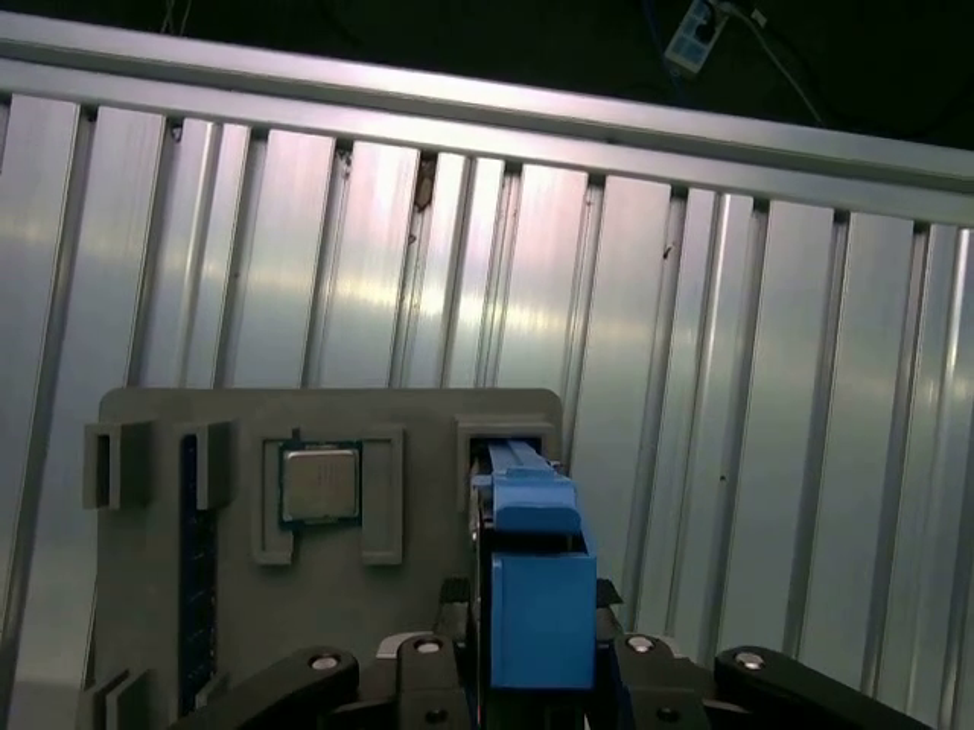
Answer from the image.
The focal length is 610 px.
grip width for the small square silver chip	3 cm
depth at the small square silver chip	26 cm
